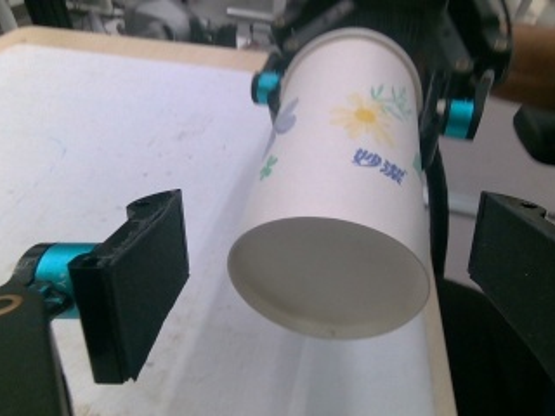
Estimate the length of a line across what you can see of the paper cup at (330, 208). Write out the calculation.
True size ~ 12.2 cm
Edges: (330, 33), (330, 337)
Apparent size = 337 - 33 = 304 px
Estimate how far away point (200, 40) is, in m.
1.86
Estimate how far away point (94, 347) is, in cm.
7.1
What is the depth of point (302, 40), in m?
0.18
